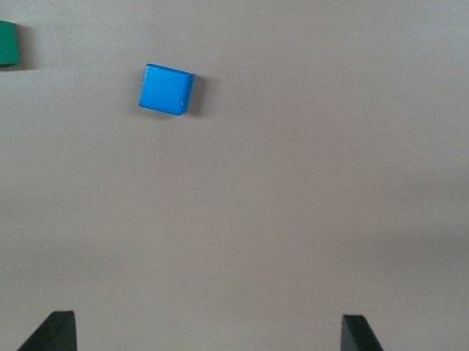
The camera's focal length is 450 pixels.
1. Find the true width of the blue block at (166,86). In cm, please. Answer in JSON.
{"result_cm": 5.4}
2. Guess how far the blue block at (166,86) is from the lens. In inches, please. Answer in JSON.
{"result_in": 20.1}
